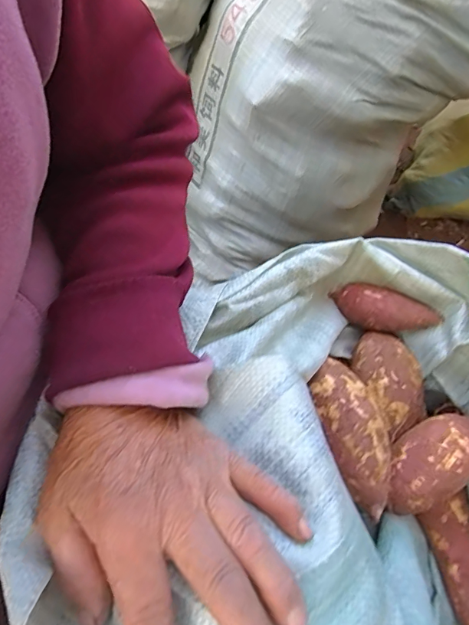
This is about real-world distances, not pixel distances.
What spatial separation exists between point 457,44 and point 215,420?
0.55 meters

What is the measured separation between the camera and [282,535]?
0.659 ft

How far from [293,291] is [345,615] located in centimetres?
21.9

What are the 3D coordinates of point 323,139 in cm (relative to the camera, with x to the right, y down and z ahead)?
(11.8, -23.1, 58.1)

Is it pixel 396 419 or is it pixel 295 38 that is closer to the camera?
pixel 396 419

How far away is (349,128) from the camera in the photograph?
0.56 meters

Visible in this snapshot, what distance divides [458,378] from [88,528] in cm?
32.2

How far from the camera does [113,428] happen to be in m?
0.20

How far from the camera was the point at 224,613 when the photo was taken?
0.559 ft

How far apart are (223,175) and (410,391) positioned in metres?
0.45

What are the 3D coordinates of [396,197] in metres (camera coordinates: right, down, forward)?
(0.356, -0.252, 0.961)

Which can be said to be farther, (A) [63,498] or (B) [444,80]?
(B) [444,80]

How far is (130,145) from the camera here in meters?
0.25

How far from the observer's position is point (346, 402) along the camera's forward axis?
30.5 cm

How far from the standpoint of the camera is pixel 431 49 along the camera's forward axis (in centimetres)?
52.1

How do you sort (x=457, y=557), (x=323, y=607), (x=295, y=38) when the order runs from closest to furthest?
(x=323, y=607), (x=457, y=557), (x=295, y=38)

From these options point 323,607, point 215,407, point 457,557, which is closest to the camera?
point 323,607

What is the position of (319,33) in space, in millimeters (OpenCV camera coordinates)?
(98, -322, 503)

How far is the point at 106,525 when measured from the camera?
17.8cm

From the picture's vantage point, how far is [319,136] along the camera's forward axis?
0.58 metres

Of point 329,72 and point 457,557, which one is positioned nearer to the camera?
point 457,557

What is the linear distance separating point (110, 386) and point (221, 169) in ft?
1.72

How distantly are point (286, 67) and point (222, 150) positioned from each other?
16.0 cm
